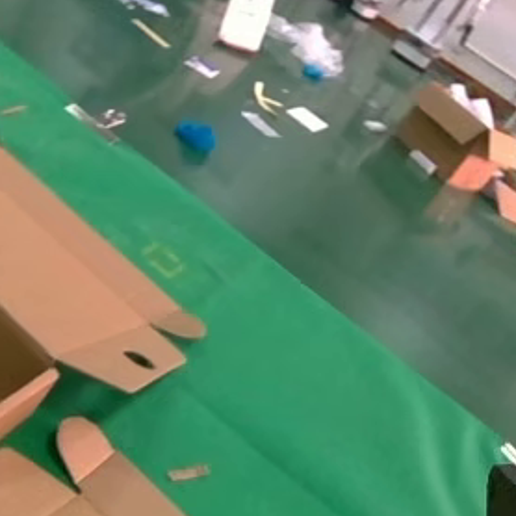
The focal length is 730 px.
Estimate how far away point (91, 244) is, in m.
0.658
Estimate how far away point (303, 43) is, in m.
4.903
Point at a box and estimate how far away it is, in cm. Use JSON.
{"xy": [468, 151], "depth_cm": 414.0}
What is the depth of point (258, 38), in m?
4.182
